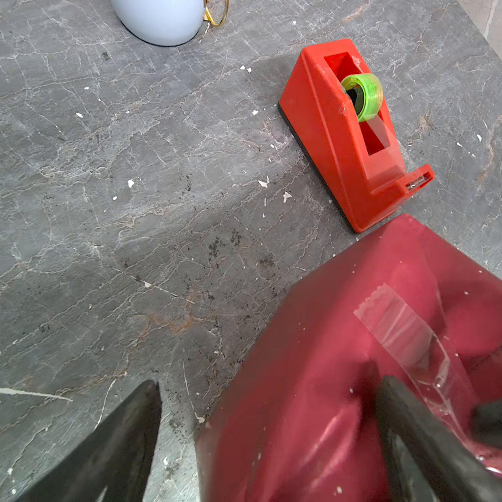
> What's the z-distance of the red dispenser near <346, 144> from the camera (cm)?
24.0 centimetres
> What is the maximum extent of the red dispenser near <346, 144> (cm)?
14.8 centimetres
